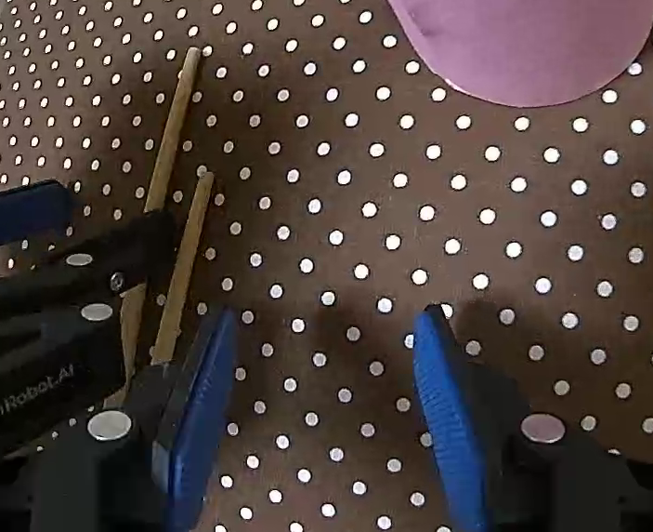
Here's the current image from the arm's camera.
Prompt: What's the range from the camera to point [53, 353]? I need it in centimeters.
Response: 9.9 centimeters.

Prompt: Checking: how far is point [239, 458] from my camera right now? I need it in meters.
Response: 0.163 meters.

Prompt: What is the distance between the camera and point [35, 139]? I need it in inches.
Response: 8.4 inches.

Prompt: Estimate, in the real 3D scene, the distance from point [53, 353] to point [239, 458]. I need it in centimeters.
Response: 7.9 centimeters.

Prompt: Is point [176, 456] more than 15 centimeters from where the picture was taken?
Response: No.

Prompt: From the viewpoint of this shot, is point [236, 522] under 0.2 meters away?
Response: Yes.

